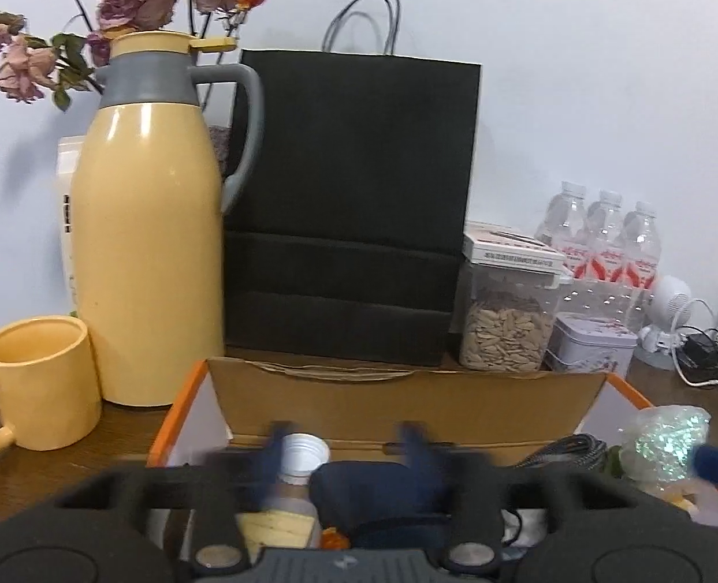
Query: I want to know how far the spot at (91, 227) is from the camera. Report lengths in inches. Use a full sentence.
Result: From the lens, the spot at (91, 227) is about 11.3 in away.
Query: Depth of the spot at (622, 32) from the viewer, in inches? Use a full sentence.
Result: The z-distance from the camera to the spot at (622, 32) is 17.9 in.
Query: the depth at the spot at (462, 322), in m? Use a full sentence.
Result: The spot at (462, 322) sits 0.498 m from the camera.
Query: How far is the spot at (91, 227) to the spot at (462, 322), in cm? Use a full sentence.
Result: The spot at (91, 227) and the spot at (462, 322) sit about 40.0 cm from each other.
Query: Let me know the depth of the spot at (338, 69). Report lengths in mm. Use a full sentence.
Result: From the lens, the spot at (338, 69) is about 402 mm away.
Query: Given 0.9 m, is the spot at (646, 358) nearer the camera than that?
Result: Yes.
